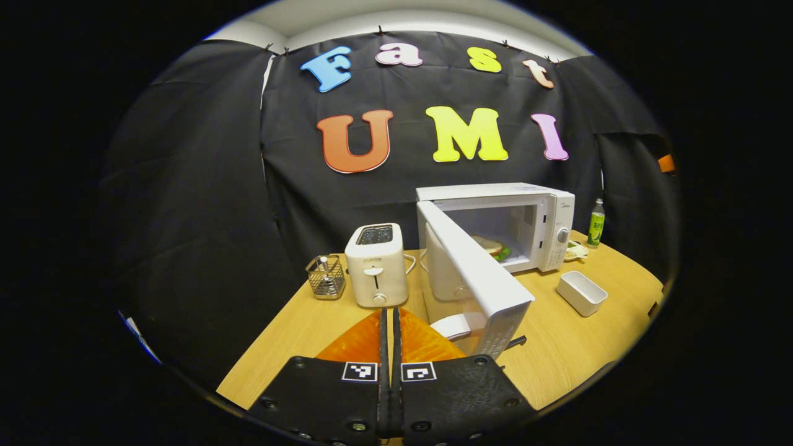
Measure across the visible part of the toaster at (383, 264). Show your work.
Real size ≈ 11.1 cm
Endpoints: (347, 269), (404, 262)
Apparent size = √((404 − 347)² + (269 − 262)²) = 57 px
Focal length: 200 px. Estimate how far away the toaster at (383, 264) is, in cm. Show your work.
Depth = focal length × real size / apparent size = 200 × 11.1 / 57 = 38.9 cm
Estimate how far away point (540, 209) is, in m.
0.377
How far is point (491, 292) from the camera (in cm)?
9.9
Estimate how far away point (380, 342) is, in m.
0.091
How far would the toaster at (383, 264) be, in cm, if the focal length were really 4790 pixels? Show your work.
Depth = focal length × real size / apparent size = 4790 × 11.1 / 57 = 932.8 cm
